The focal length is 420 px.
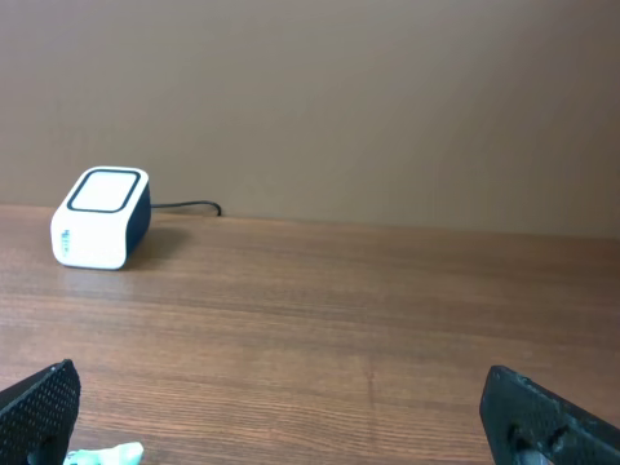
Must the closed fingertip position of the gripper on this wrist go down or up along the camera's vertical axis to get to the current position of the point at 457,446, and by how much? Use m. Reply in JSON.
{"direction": "down", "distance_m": 0.118}

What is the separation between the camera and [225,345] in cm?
37.8

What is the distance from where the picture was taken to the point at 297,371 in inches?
14.07

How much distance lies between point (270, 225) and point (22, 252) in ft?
1.074

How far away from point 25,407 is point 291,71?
541 millimetres

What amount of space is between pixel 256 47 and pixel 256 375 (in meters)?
0.409

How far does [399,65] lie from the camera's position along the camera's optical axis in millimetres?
554

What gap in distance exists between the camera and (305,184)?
2.044 feet

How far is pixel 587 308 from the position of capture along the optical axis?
1.602ft

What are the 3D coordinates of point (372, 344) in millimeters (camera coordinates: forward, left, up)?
(399, -58, -105)

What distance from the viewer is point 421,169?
61.7cm

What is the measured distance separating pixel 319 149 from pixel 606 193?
42.3 cm

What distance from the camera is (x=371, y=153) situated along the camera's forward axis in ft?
1.984

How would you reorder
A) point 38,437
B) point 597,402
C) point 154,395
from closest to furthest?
point 38,437, point 154,395, point 597,402

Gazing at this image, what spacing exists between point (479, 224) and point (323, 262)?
27.6 centimetres

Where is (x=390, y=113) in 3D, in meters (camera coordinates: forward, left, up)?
(0.580, -0.109, 0.163)

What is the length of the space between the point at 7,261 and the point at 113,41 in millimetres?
311

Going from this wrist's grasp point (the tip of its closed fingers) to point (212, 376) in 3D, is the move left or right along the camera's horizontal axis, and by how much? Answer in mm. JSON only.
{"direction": "left", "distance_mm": 74}

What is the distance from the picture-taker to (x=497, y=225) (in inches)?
25.87

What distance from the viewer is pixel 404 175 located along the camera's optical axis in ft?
2.032

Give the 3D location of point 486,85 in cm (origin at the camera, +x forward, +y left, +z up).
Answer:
(56.7, -23.1, 19.4)

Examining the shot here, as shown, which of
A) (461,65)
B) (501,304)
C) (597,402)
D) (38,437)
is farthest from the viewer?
(461,65)

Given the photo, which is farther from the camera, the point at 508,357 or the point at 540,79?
the point at 540,79

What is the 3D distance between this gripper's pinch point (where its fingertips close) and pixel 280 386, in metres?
0.261

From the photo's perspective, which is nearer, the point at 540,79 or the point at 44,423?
the point at 44,423

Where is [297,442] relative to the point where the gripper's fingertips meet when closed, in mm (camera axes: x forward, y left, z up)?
(199, 2, -113)

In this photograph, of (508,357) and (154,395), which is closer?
(154,395)
